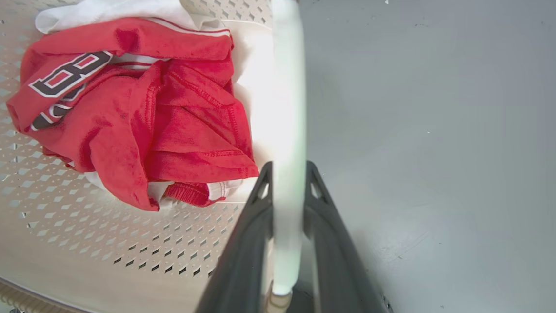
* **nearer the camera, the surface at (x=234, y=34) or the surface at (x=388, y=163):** The surface at (x=234, y=34)
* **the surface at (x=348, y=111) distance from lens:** 43 cm
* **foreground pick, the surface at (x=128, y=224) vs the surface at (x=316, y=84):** The surface at (x=128, y=224)
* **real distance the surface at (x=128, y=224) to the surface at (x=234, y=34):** 22 cm
